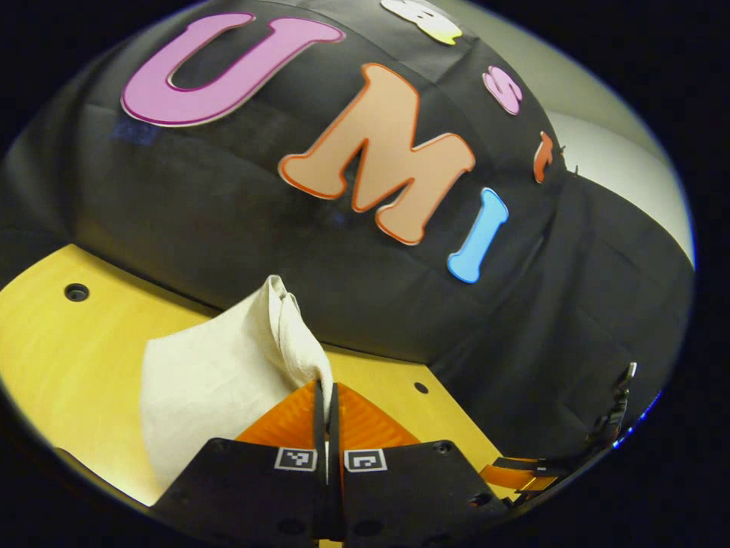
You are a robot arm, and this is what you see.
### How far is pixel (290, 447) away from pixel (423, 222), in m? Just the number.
0.408

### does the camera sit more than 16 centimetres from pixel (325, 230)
yes

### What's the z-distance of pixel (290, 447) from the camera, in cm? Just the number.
6.5

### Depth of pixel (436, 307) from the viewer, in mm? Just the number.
541

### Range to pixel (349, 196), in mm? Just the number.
345

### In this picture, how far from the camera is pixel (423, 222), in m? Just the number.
0.410

